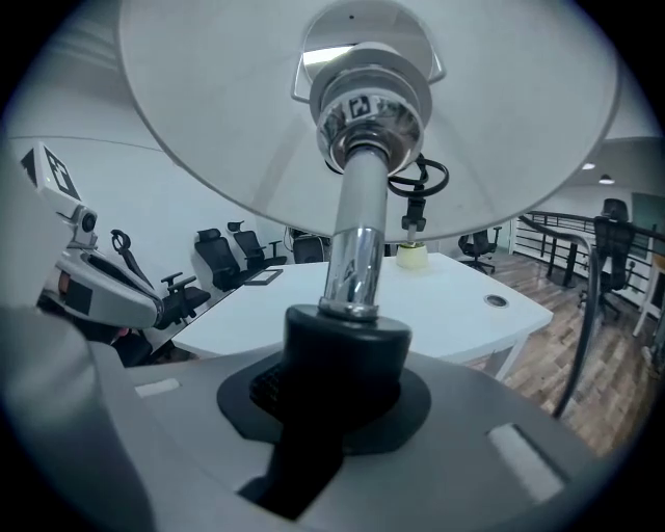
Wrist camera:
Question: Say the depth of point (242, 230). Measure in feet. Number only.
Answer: 8.1

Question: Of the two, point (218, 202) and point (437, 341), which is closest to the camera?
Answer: point (437, 341)

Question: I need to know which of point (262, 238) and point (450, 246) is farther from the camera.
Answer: point (262, 238)

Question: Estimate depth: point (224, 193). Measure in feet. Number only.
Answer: 0.4

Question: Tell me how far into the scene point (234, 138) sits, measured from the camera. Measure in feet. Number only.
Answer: 0.3

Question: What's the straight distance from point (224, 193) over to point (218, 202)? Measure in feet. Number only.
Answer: 8.5

